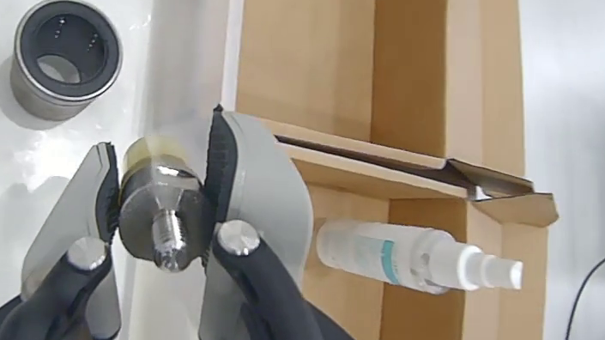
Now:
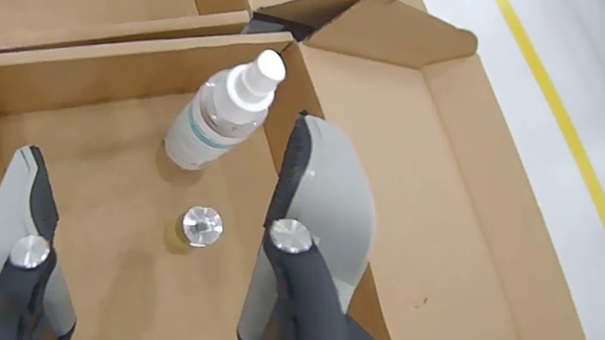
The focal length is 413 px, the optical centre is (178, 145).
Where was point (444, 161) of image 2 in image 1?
[495, 312]
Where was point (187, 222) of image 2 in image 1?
hidden
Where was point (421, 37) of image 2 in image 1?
[532, 212]
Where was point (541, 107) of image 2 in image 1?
hidden
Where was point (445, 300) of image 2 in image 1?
out of view
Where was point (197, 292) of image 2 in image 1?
out of view
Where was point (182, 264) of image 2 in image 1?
out of view
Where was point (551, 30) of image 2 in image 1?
[544, 168]
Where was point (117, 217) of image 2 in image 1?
hidden
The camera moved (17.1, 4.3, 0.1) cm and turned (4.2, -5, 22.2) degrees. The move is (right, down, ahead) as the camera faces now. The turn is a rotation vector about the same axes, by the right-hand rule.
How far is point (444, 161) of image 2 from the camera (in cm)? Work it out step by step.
Match in image 1: (495, 312)
Lens distortion: too large to triangulate
Depth ≈ 37.2 cm
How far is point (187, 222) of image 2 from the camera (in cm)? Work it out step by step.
Match in image 1: hidden, so can't triangulate
Depth ≈ 25.5 cm
